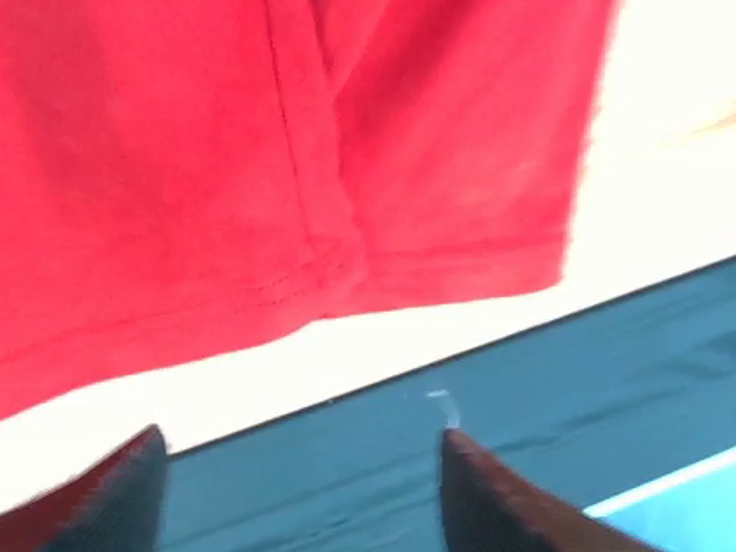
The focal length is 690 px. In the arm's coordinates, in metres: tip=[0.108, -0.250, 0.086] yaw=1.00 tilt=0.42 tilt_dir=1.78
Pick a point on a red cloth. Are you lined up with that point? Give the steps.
Red cloth: pixel (103, 151)
Going straight down, the gripper lands at: (233, 304)
Error right in the image ≈ -0.030 m
Error up in the image ≈ 0.045 m
Image right, in the arm's axes = (cos(yaw), sin(yaw)) = (cos(1.00), sin(1.00)) = (0.540, 0.841)
Image up, in the arm's axes = (-sin(yaw), cos(yaw)) = (-0.841, 0.540)
Move = error right × image right + error up × image up = -0.030 × (0.540, 0.841) + 0.045 × (-0.841, 0.540) = (-0.054, -0.001) m
Goal = tip + move = (0.108, -0.250) + (-0.054, -0.001) = (0.054, -0.251) m
Distance to move = √((-0.054)² + (-0.001)²) = 0.054 m
Lined up (within 0.02 m)? 0.054 ≥ 0.02, so no
